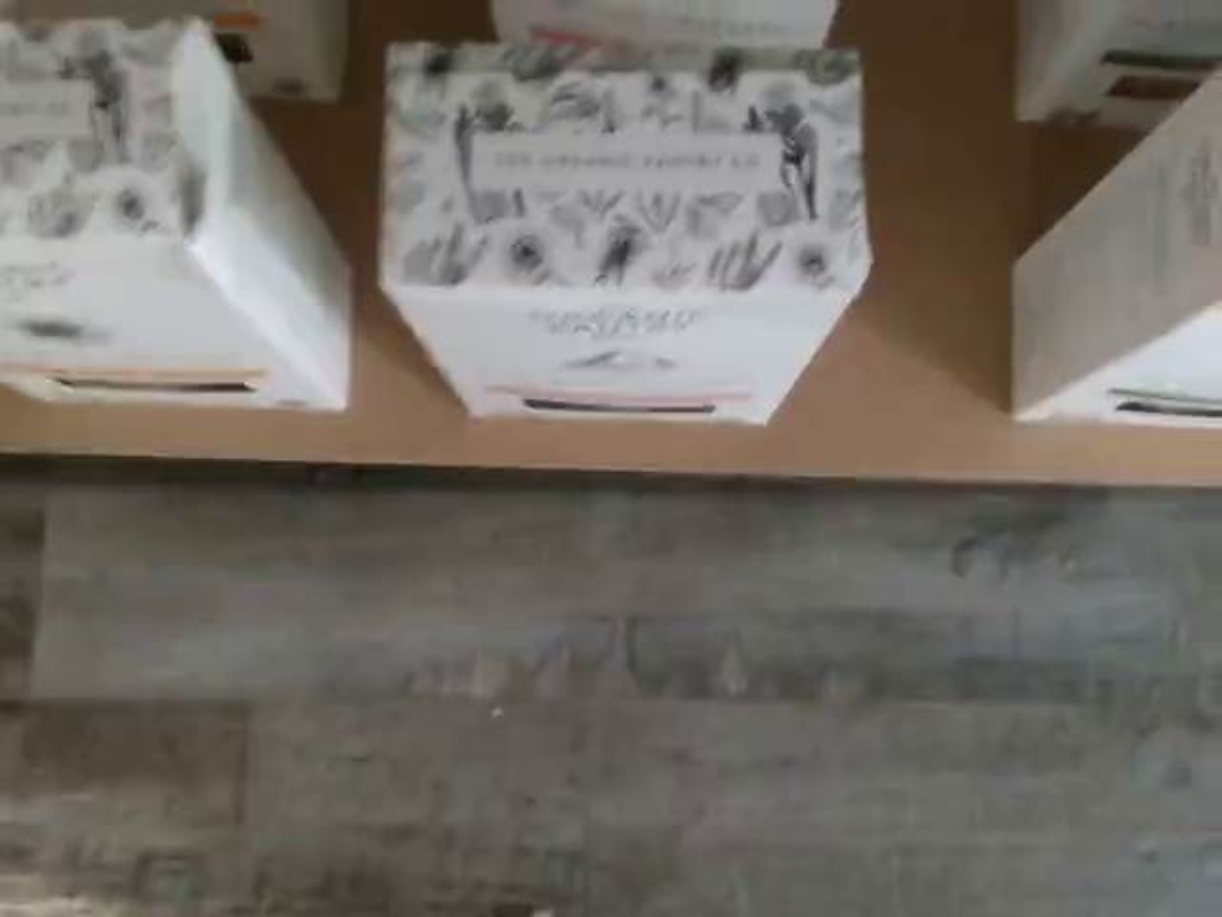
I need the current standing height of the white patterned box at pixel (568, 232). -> It stands 7.3 inches high.
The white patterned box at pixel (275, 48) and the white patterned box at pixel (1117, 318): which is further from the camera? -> It's the white patterned box at pixel (275, 48).
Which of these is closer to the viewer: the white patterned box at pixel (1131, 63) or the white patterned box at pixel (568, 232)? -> The white patterned box at pixel (568, 232) is closest.
